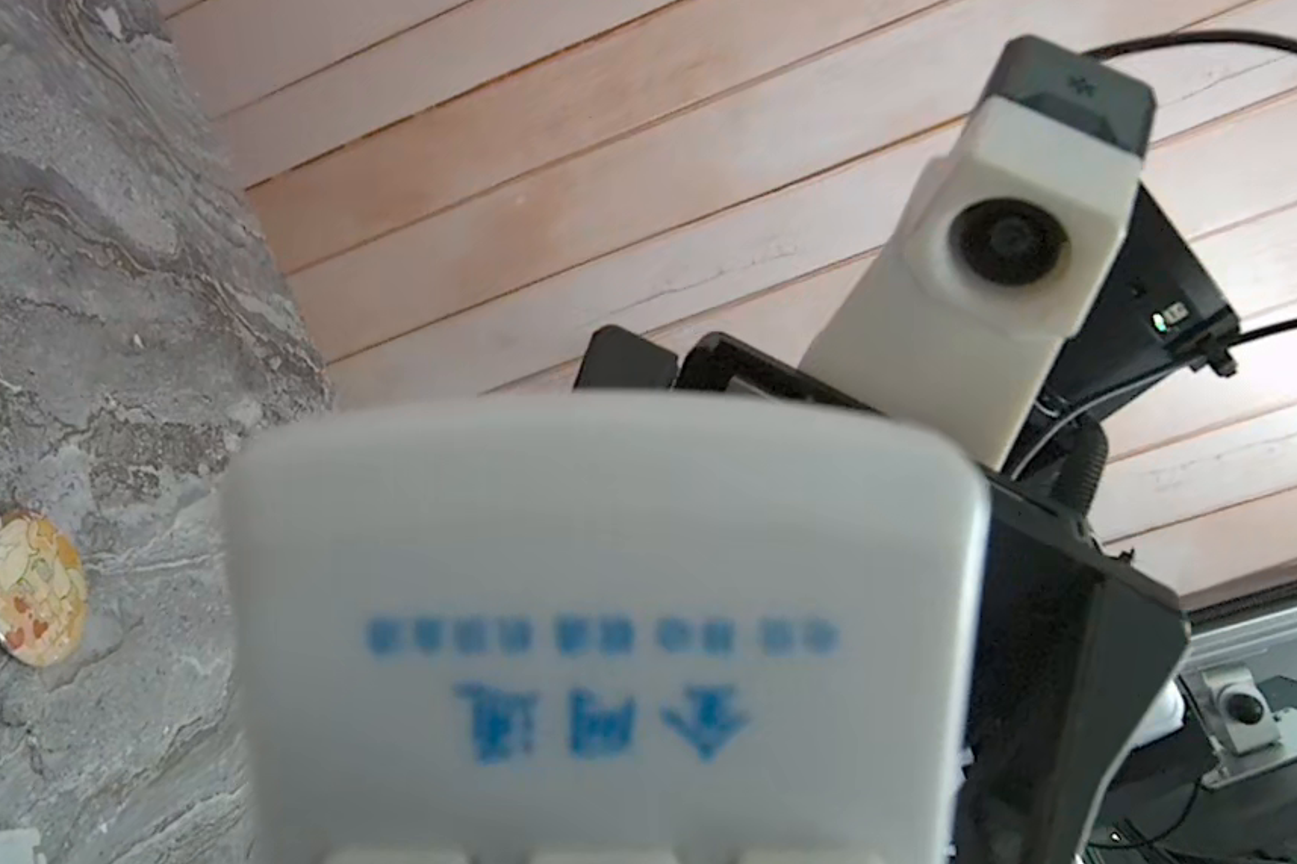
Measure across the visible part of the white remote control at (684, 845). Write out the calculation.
Physical size ≈ 4.7 cm
Edge pixels: (259, 845), (945, 845)
Size in the image = 945 - 259 = 686 px
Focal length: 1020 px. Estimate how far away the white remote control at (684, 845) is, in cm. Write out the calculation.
Distance = focal length · physical size / size in the image = 1020 · 4.7 / 686 = 7.0 cm
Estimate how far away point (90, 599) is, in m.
0.426
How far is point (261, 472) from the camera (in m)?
0.065
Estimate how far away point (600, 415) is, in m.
0.066
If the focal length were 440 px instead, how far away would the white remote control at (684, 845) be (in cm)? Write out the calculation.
Distance = focal length · physical size / size in the image = 440 · 4.7 / 686 = 3.0 cm
